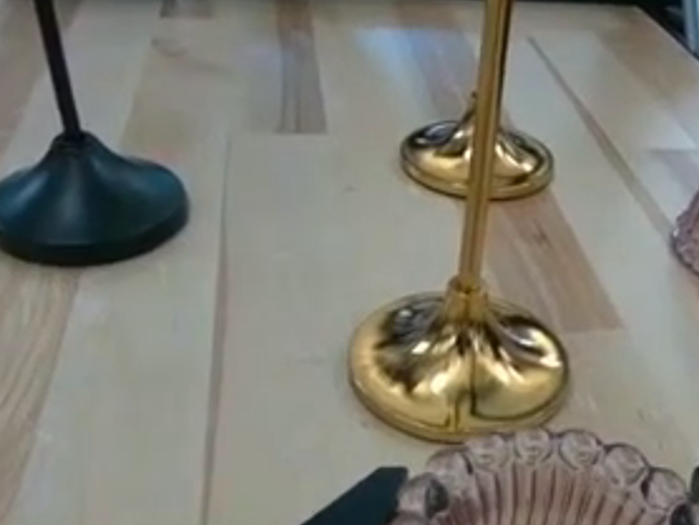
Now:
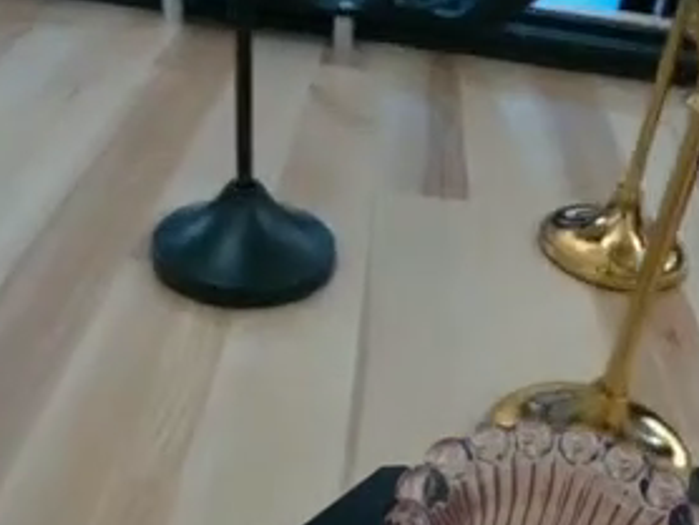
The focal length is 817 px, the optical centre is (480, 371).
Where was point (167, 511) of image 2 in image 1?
[22, 474]
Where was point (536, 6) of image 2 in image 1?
out of view
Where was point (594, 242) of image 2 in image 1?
[458, 157]
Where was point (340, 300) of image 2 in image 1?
[196, 245]
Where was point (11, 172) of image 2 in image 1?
out of view
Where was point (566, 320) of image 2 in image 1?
[434, 235]
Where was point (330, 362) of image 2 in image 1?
[189, 307]
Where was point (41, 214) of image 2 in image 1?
out of view
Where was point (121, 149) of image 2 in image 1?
out of view
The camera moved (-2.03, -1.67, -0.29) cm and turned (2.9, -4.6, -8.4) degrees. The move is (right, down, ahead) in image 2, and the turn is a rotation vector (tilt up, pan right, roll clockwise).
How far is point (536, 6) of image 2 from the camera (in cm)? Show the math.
In image 1: out of view, so can't triangulate
Estimated depth ≈ 60.6 cm
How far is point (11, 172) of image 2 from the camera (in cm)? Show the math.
In image 1: out of view, so can't triangulate
Estimated depth ≈ 34.6 cm
